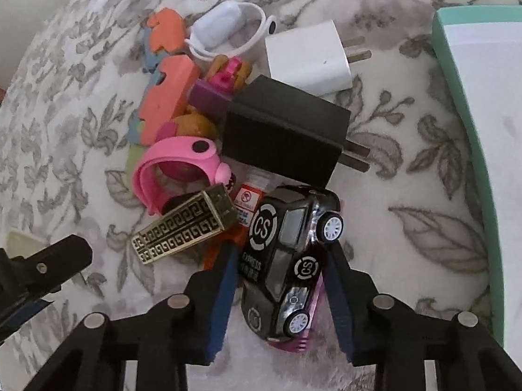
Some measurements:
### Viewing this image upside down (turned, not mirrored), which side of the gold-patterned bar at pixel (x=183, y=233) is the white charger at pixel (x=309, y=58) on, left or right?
Left.

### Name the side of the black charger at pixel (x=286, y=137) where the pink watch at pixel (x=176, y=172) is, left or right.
Left.

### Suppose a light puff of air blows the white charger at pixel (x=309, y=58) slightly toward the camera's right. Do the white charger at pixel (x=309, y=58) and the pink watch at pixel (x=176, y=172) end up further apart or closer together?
Further apart.

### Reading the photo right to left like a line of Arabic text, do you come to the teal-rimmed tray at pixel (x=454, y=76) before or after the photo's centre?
Before.

